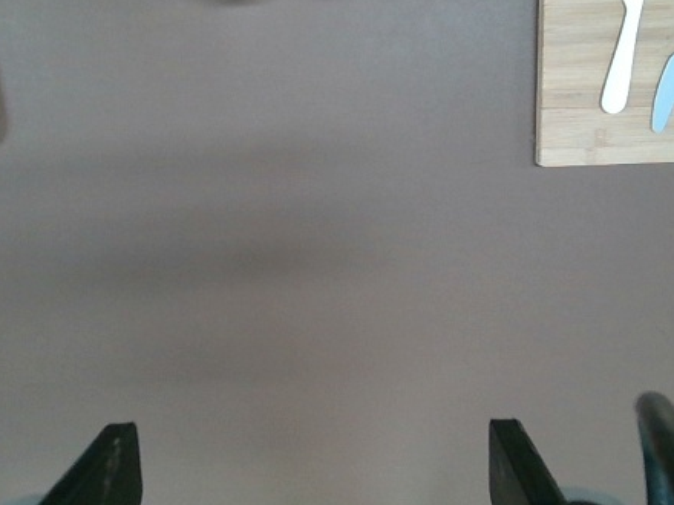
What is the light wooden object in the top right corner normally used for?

It looks like a cutting board, which is normally used as a surface for cutting food.

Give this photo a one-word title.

Tabletop

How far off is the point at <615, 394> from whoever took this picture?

634 mm

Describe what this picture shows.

A mostly bare grey surface has a light wooden board in the top right corner with a white utensil and a light blue utensil on it, and dark gripper fingers show at the bottom edge.

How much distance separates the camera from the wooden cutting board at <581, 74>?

531 mm

